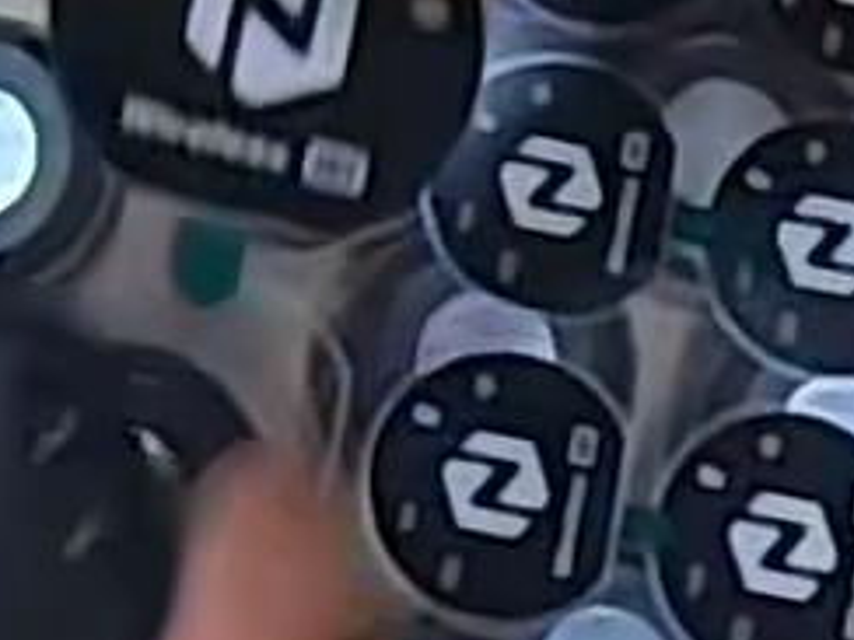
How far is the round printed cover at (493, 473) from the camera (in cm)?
21.9
